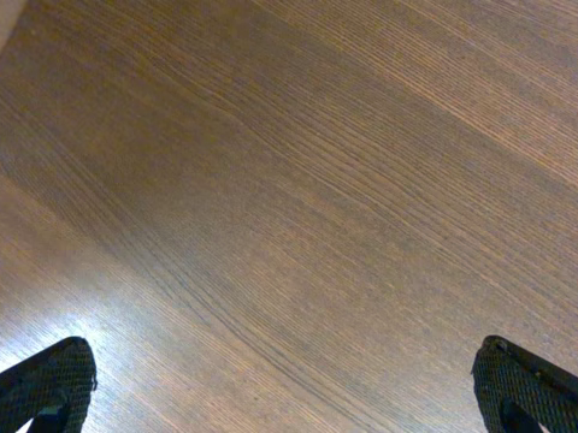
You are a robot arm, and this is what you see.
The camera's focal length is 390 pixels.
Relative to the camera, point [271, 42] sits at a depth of 361 mm.
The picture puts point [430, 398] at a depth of 328 mm.
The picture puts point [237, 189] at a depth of 364 mm.
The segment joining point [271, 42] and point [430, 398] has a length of 345 mm.
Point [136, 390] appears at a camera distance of 380 mm.
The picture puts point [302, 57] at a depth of 355 mm.
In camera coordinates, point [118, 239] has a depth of 387 mm.
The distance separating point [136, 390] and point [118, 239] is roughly 149 mm.
